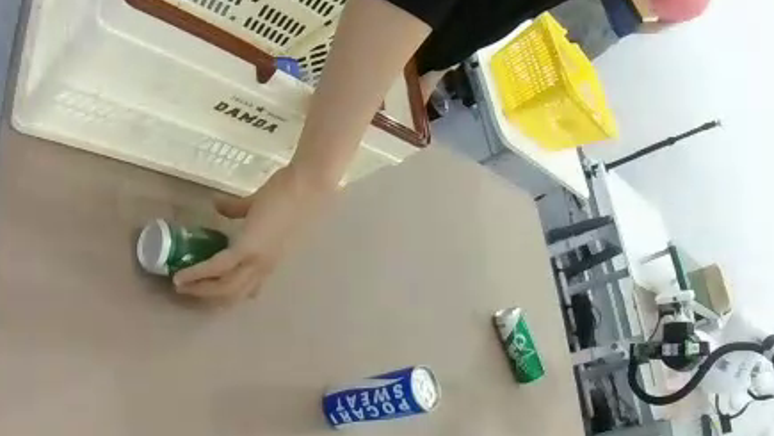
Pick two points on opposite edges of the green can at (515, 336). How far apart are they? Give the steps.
Physical size ≈ 13.7 cm
Endpoints: (504, 308), (533, 381)
Size in pixels = sqrt((533 - 504)^2 + (381 - 308)^2) = 79 px
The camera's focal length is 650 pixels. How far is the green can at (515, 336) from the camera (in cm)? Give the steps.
Depth = focal length * physical size / size in pixels = 650 * 13.7 / 79 = 112.7 cm
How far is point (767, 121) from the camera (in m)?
3.331
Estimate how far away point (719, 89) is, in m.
3.552
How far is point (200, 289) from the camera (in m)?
0.612
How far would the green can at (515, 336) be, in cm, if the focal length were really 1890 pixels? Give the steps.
Depth = focal length * physical size / size in pixels = 1890 * 13.7 / 79 = 327.8 cm
